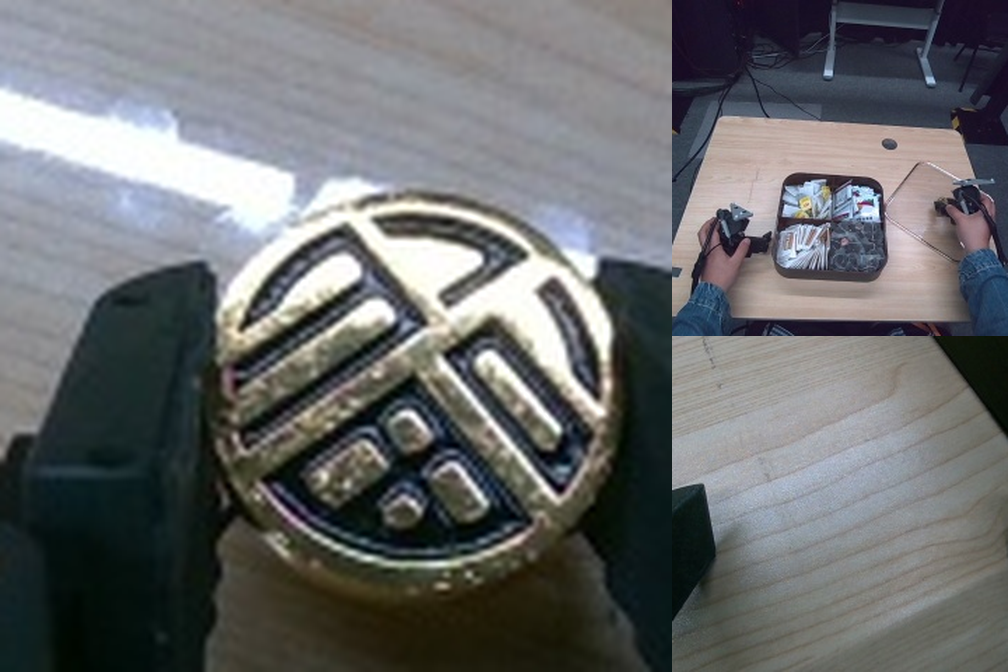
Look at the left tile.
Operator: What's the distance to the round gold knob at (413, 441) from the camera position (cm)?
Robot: 8.7 centimetres
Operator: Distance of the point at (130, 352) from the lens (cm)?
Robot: 8.4 centimetres
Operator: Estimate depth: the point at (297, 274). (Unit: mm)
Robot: 91 millimetres
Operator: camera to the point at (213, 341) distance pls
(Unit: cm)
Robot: 9.0 centimetres
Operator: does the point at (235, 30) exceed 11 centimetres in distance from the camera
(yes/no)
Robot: yes
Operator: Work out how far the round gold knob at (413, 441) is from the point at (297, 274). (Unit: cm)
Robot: 1.5 centimetres
